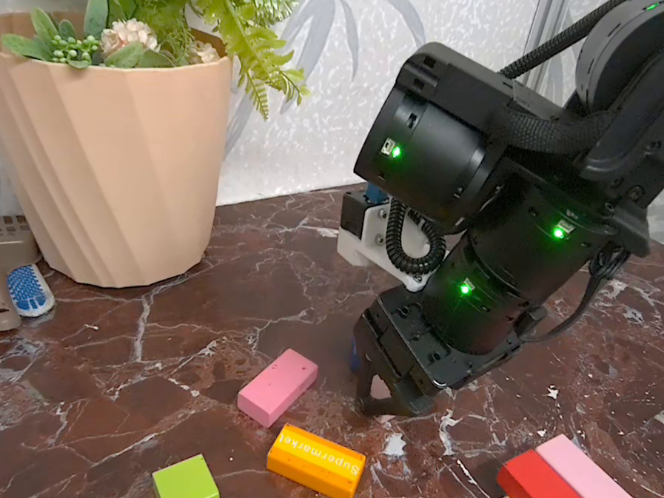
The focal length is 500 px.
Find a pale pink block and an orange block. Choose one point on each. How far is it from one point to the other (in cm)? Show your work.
Pale pink block: at (595, 487), depth ≈ 30.8 cm
Orange block: at (309, 459), depth ≈ 31.6 cm
Difference in the image plane ≈ 17.8 cm
Depth difference = 31.6 - 30.8 = 0.8 cm
Total distance = √(difference in the image plane² + depth difference²) = √(17.8² + 0.8²) = 17.8 cm
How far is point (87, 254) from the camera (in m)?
0.42
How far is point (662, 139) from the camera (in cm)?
19.0
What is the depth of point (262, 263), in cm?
51.6
